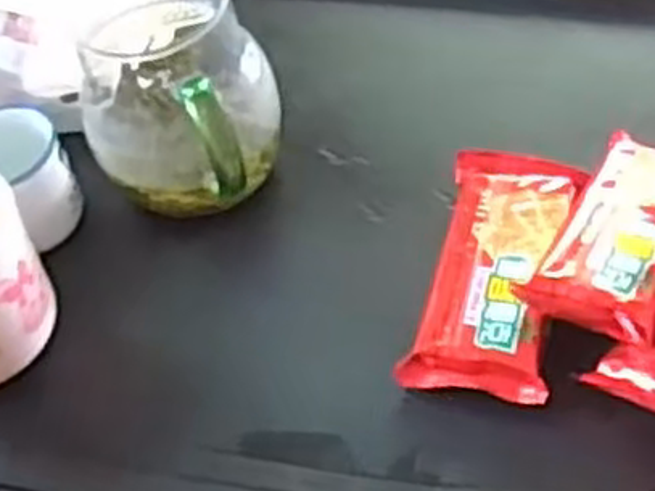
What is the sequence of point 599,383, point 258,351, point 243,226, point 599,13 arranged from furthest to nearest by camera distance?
point 599,13 → point 243,226 → point 258,351 → point 599,383

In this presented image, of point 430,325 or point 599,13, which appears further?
point 599,13

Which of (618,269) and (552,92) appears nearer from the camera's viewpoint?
(618,269)

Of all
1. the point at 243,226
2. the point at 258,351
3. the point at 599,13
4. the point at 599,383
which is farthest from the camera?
the point at 599,13

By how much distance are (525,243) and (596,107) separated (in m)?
0.108

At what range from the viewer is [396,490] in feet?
1.387

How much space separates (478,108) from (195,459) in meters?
0.226

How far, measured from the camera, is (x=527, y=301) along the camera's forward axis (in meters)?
0.433

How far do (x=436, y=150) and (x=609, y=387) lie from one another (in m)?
0.162

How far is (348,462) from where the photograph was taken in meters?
0.430

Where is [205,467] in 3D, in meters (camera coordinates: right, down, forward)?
(-0.046, 0.085, 0.439)

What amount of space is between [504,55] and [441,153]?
0.080 metres

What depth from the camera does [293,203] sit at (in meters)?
0.532

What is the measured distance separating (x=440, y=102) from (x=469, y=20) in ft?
0.221

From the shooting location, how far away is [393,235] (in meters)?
0.509

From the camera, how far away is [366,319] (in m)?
0.479

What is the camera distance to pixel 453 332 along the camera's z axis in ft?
1.458

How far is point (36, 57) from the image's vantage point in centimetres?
54.1

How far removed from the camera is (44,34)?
540 mm

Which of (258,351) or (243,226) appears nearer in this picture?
(258,351)

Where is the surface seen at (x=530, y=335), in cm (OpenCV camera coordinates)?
(7.9, 3.5, 43.6)

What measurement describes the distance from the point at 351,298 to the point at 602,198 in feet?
0.379

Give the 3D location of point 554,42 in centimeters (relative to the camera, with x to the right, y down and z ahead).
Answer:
(11.8, -10.6, 57.7)
